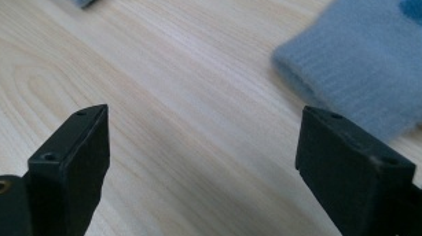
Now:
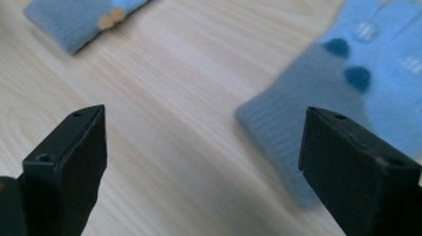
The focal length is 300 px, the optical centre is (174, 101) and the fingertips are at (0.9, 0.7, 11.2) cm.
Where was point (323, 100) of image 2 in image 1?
[375, 37]
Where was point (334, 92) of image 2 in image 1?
[388, 27]
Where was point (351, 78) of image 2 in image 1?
[408, 10]
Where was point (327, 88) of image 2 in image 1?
[379, 23]
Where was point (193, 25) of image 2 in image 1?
out of view
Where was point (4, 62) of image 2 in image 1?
[9, 20]
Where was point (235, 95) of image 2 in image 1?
[269, 40]
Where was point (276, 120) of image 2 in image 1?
[324, 56]
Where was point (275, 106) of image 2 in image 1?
[321, 42]
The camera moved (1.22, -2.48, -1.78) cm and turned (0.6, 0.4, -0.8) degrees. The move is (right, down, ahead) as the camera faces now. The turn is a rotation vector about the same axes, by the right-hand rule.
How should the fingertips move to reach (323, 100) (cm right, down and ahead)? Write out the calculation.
Match in image 1: (375, 37)
Lens distortion: small
With the camera's turn undone = (375, 37) rotated by (-0.6, -0.4, 0.8) degrees = (372, 43)
Parallax in y = 43 - 100 = -57 px
Pixels from centre = 43 - 101 = -58 px
Depth = (focal length × move down - pixels from centre × move ahead) / parallax = (300 × (-2.48) - (-58) × (-1.78)) / (-57) = (-744 - 103.24) / (-57) = -847.24 / (-57) = 14.9 cm
Right of the camera = (x - centre x) × depth / focal length = (323 - 174) × 14.9 / 300 = 7.4 cm
Down from the camera = (y - centre y) × depth / focal length = (100 - 101) × 14.9 / 300 = 0.0 cm
Offset = (right, down, depth) - fingertips = (7.4, 0.0, 14.9) - (0.9, 0.7, 11.2) = (6.5, -0.7, 3.7) cm
If I closed now, would that point be between the fingertips? no
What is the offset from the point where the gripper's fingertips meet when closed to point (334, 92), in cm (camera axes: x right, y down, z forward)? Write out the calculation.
Match in image 1: (388, 27)
Lens distortion: small
With the camera's turn undone = (388, 27) rotated by (-0.6, -0.4, 0.8) degrees = (385, 34)
Parallax in y = 34 - 92 = -58 px
Pixels from centre = 34 - 101 = -67 px
Depth = (focal length × move down - pixels from centre × move ahead) / parallax = (300 × (-2.48) - (-67) × (-1.78)) / (-58) = (-744 - 119.26) / (-58) = -863.26 / (-58) = 14.9 cm
Right of the camera = (x - centre x) × depth / focal length = (334 - 174) × 14.9 / 300 = 7.9 cm
Down from the camera = (y - centre y) × depth / focal length = (92 - 101) × 14.9 / 300 = -0.4 cm
Offset = (right, down, depth) - fingertips = (7.9, -0.4, 14.9) - (0.9, 0.7, 11.2) = (7.0, -1.1, 3.7) cm
If I closed now, would that point be between the fingertips? no
